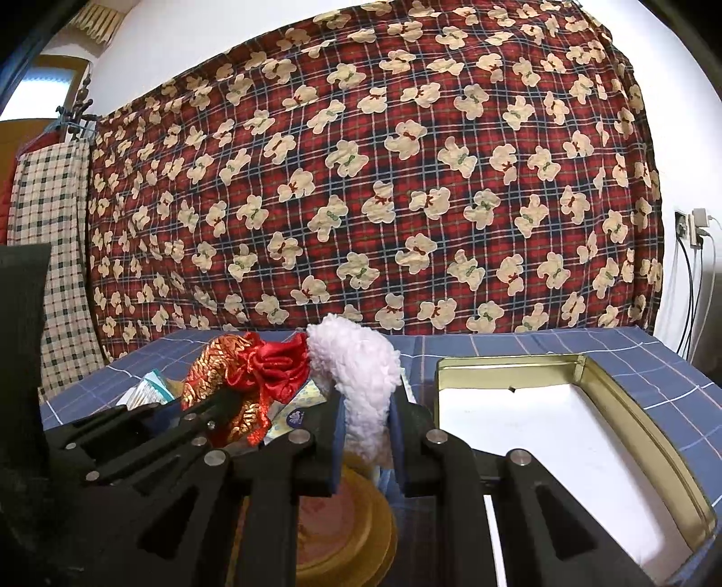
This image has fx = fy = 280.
Distance from camera to pixel (196, 137) minus distance to pixel (516, 386): what is it?
A. 41.0 cm
B. 9.1 cm
C. 19.3 cm
C

What's the camera's distance to pixel (252, 341)?
A. 9.9 cm
B. 40.2 cm
C. 25.2 cm
D. 15.8 cm
D

Quick one: depth of pixel (524, 327)?
A. 49.2 cm
B. 31.3 cm
C. 19.9 cm
A

